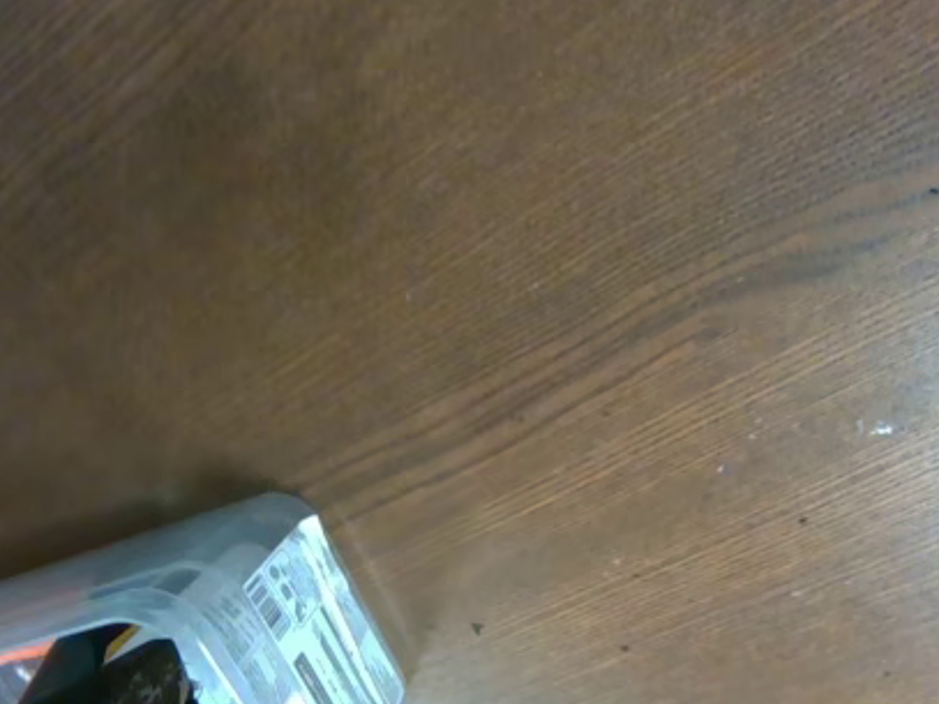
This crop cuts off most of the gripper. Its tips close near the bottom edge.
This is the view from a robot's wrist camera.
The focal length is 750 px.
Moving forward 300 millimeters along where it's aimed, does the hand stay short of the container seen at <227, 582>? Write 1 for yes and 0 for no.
0
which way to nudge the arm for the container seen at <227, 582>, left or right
Left
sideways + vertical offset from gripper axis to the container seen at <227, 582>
104 millimeters left; 80 millimeters down
